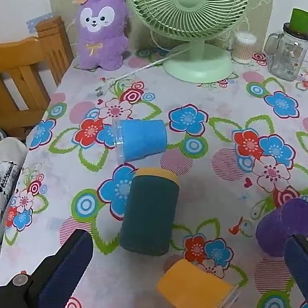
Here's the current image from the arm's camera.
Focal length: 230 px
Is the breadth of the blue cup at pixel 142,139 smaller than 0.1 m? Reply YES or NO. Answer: YES
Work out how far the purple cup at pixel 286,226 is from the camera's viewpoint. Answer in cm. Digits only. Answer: 24.5
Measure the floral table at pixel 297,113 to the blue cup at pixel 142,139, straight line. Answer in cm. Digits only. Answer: 34.7
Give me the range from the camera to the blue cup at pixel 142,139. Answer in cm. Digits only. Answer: 34.3
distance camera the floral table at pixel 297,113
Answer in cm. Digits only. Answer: 46.5
